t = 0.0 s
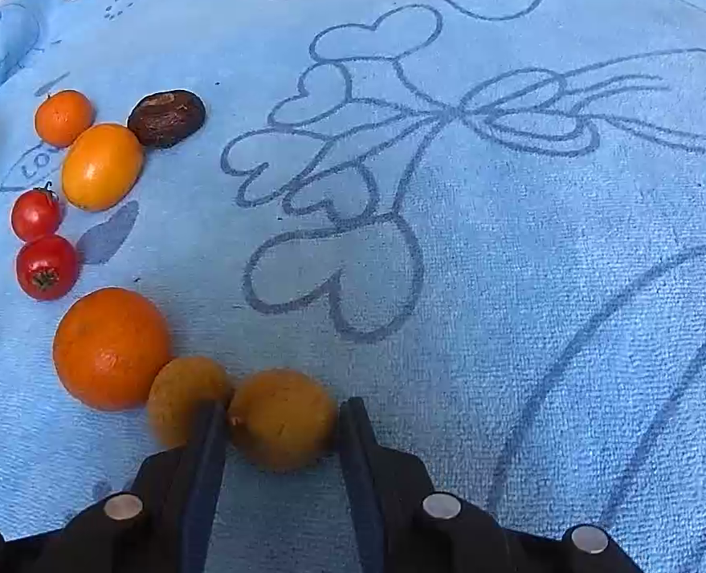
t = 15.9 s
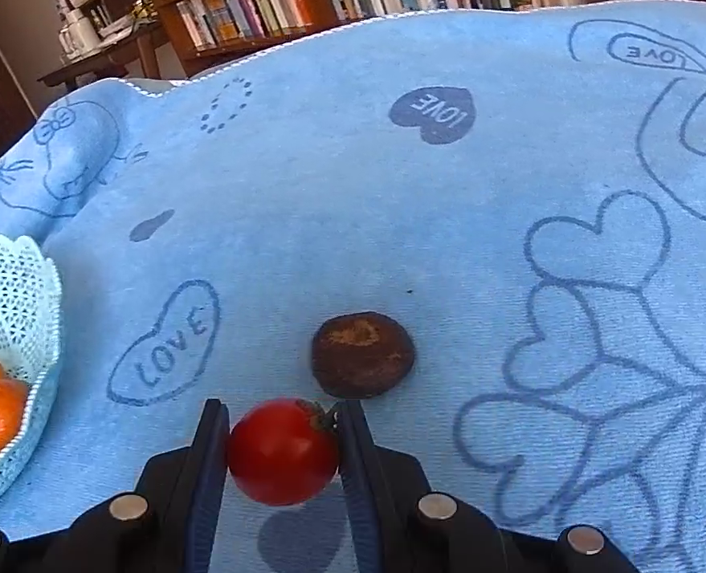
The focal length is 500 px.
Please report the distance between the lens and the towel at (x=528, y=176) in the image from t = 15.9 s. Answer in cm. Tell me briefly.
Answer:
About 25.3 centimeters.
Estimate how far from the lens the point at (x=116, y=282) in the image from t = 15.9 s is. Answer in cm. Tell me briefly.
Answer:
The camera is 29.1 centimeters from the point at (x=116, y=282) in the image from t = 15.9 s.
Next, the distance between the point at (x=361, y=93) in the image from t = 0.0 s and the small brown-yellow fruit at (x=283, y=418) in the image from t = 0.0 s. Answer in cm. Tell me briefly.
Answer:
Roughly 16.1 centimeters.
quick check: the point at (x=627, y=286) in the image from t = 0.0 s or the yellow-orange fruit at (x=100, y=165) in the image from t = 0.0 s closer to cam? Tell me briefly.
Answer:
the point at (x=627, y=286) in the image from t = 0.0 s
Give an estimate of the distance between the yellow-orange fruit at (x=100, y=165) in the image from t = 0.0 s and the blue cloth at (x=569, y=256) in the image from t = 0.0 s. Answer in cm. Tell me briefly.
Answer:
The distance is about 19.3 centimeters.
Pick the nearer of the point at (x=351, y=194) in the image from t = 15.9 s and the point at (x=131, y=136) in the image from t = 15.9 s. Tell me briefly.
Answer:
Going with the point at (x=351, y=194) in the image from t = 15.9 s.
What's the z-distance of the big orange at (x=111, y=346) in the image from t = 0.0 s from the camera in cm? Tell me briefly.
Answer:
Somewhere near 12.7 centimeters.
